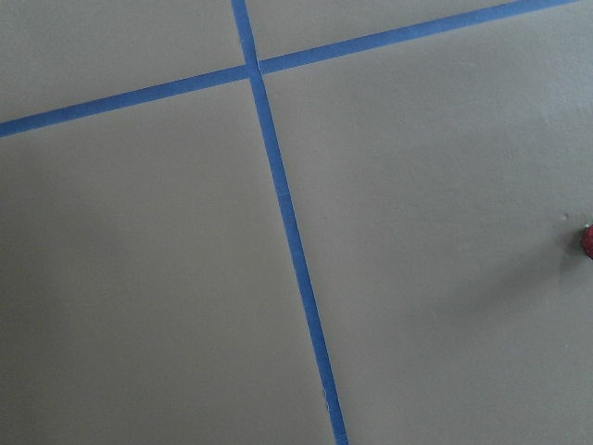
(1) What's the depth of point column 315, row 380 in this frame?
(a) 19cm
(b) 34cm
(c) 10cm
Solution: (b)
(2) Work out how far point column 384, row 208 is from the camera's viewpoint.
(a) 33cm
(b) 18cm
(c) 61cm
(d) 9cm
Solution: (a)
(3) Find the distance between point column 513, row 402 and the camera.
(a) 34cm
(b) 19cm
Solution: (a)
